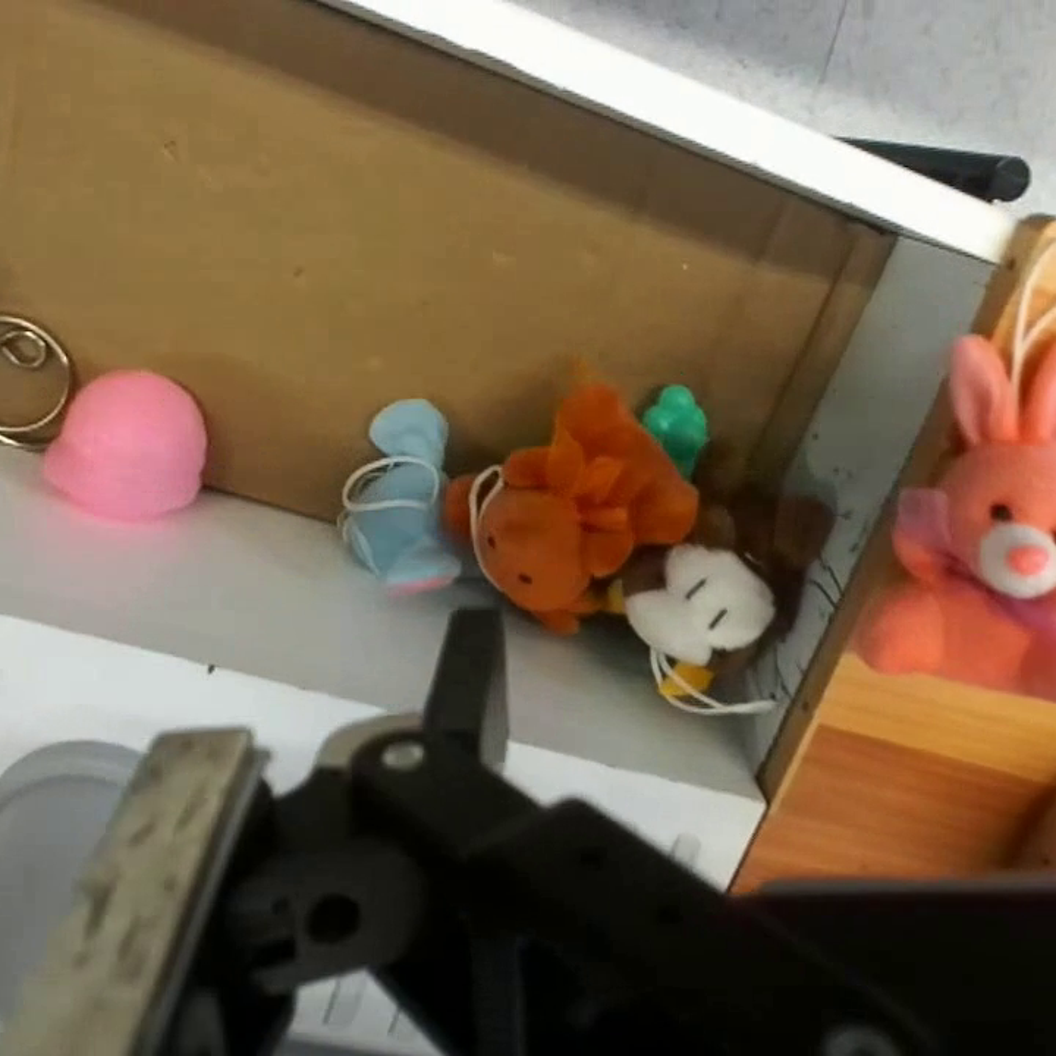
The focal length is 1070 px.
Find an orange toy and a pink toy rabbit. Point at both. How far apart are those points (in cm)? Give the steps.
Orange toy: at (584, 496), depth ≈ 28.7 cm
Pink toy rabbit: at (981, 621), depth ≈ 22.6 cm
Offset across the image ≈ 9.1 cm
Depth offset = 28.7 − 22.6 = 6.1 cm
Straight-line distance = √(offset across the image² + depth offset²) = √(9.1² + 6.1²) = 11.0 cm
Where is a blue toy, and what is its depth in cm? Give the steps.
Location: (395, 486)
Edges: (343, 503), (444, 492)
Size in pixels = √((444 − 343)² + (503 − 492)²) = 102 px
True size ≈ 3.1 cm
Depth = focal length × true size ÷ size in pixels = 1070 × 3.1 ÷ 102 = 32.5 cm
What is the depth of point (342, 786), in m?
0.11
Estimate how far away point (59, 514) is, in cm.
28.1
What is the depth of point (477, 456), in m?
0.33
